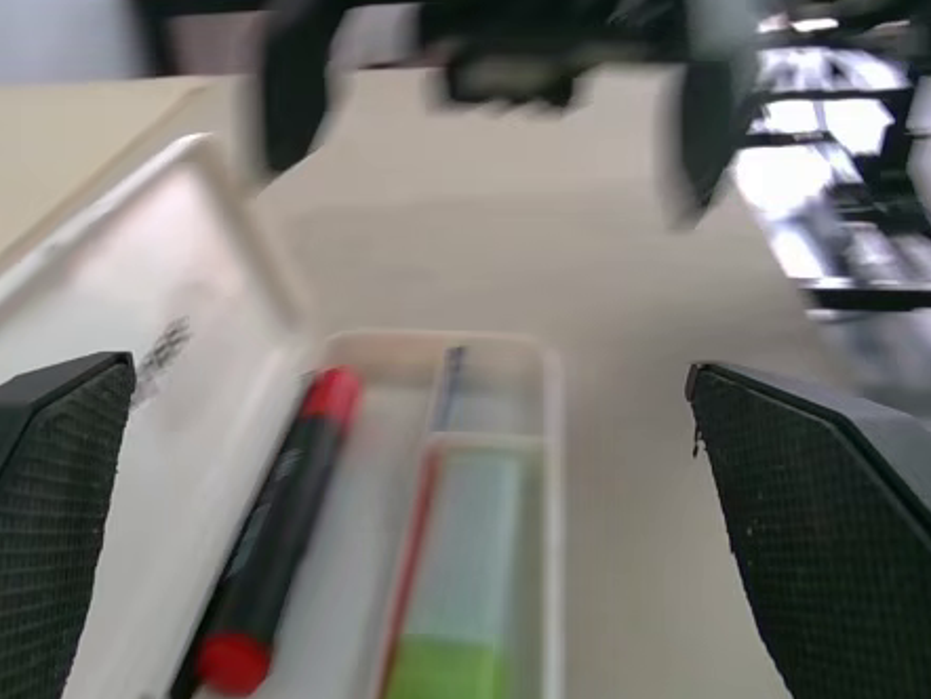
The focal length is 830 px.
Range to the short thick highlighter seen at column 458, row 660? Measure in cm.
21.8 cm
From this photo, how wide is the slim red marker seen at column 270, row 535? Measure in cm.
2.2 cm
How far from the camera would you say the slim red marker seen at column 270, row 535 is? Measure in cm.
25.8 cm
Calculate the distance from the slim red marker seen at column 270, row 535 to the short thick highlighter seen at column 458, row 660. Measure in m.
0.071 m
